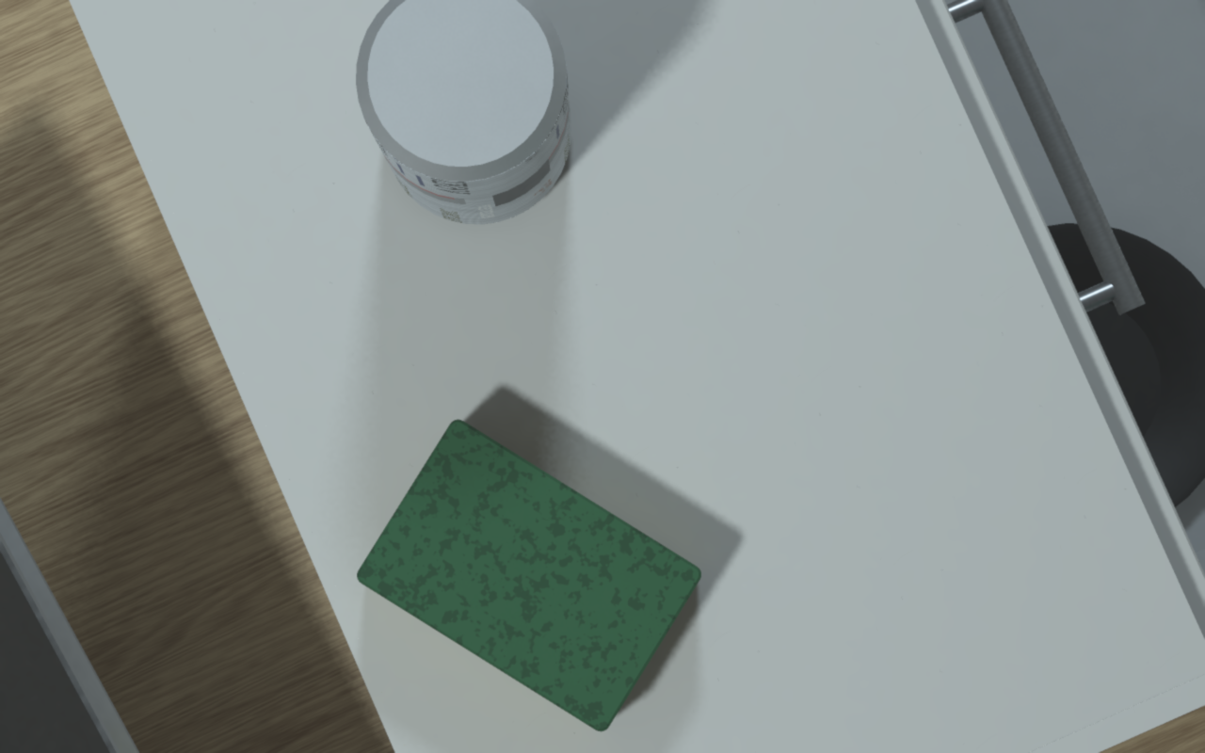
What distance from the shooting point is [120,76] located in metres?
1.01

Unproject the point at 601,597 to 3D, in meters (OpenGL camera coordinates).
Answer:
(0.000, -0.074, -0.962)

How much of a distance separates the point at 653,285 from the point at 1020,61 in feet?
0.61

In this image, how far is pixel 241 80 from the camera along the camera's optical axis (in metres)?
1.01

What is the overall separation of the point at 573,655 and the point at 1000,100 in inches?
18.43

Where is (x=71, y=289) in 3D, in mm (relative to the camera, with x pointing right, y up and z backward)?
(-248, 41, -1332)

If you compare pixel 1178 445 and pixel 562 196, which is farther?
pixel 1178 445

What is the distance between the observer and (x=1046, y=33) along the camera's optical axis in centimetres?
132.7

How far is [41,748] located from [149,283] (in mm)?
240

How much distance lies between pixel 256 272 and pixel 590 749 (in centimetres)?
20.5

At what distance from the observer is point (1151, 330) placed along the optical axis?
1312 mm

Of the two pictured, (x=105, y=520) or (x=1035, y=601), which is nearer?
(x=1035, y=601)

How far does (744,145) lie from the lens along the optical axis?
3.315ft

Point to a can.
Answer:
[467, 104]

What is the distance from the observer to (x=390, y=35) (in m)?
0.89

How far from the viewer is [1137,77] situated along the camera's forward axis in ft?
4.35

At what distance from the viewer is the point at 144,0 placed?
1.01m
